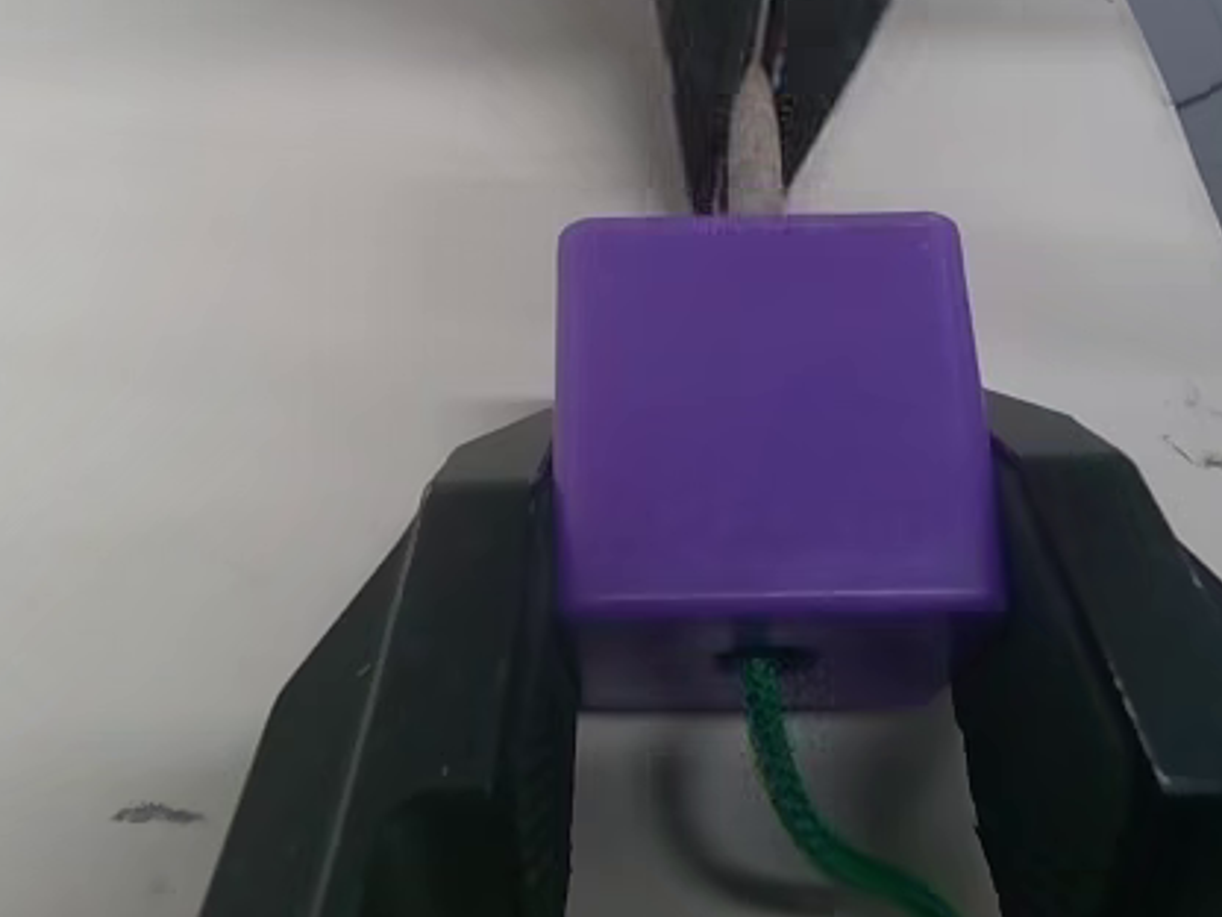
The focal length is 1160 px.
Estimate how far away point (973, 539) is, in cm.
7.3
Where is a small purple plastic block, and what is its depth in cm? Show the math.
Location: (774, 448)
Opposite edges: (774, 220), (780, 655)
Size in pixels = sqrt((780 - 774)**2 + (655 - 220)**2) = 435 px
Real size ~ 3.0 cm
Distance from the camera = focal length * real size / size in pixels = 1160 * 3.0 / 435 = 8.0 cm
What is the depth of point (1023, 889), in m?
0.071
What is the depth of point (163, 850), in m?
0.086
